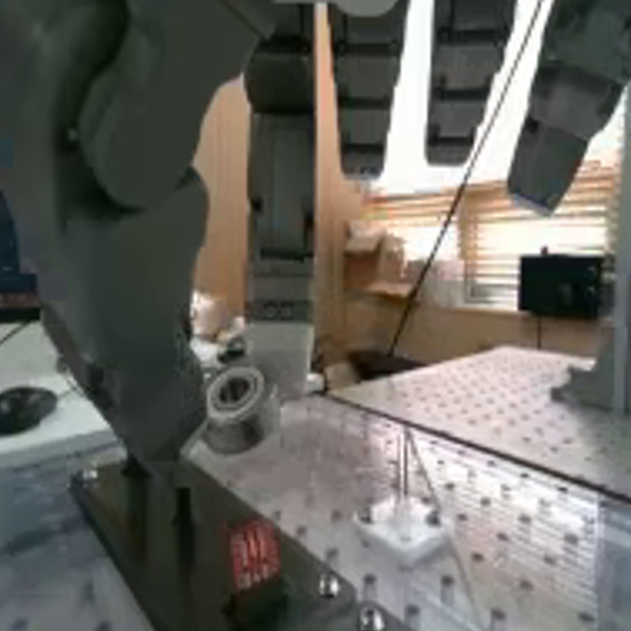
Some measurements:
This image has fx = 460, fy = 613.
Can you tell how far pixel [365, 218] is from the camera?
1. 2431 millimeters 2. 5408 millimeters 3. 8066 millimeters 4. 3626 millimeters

4

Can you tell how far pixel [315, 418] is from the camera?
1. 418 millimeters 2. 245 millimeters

1

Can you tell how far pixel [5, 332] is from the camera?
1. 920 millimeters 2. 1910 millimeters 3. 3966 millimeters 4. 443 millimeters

1

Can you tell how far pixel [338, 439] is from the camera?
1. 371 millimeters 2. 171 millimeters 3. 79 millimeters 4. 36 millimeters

1

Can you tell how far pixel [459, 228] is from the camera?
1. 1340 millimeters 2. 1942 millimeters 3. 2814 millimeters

3

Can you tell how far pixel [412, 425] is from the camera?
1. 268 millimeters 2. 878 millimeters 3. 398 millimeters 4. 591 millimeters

3

